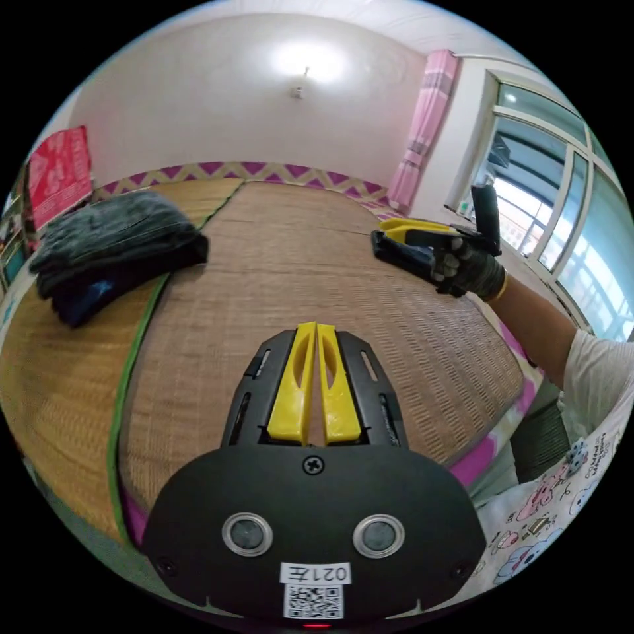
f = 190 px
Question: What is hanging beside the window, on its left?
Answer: A pink curtain

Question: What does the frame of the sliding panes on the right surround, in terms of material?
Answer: It surrounds panes that seem to be made of glass.

Question: Out of the brown woven straw mat near (277,264) and the point at (393,165), which is closer in?
Answer: brown woven straw mat near (277,264)

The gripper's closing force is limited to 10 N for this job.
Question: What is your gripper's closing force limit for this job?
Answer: The closing force limit is 10 N.

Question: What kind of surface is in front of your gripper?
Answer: A brown woven mat

